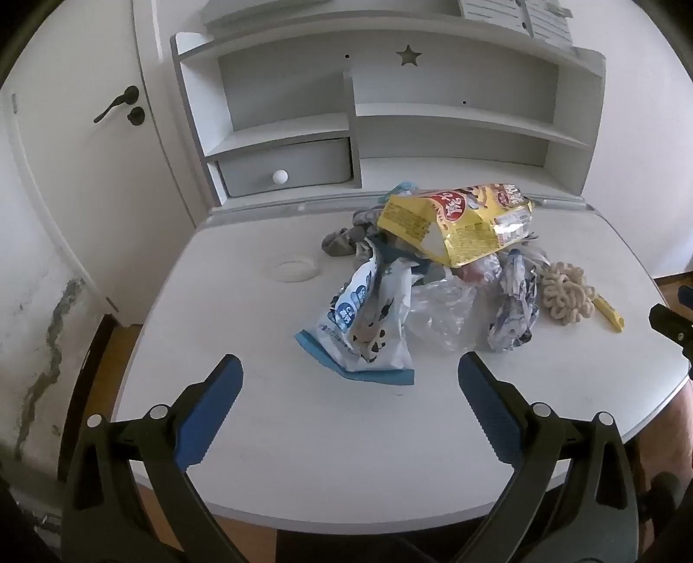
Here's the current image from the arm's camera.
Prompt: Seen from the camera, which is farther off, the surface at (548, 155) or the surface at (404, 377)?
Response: The surface at (548, 155)

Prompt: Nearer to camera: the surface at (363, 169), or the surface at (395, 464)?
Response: The surface at (395, 464)

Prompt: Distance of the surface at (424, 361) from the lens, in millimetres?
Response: 205 millimetres

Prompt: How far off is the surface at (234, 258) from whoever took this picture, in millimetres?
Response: 317 millimetres

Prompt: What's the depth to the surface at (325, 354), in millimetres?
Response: 174 millimetres

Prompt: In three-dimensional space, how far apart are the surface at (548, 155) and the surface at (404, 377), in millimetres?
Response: 646 millimetres

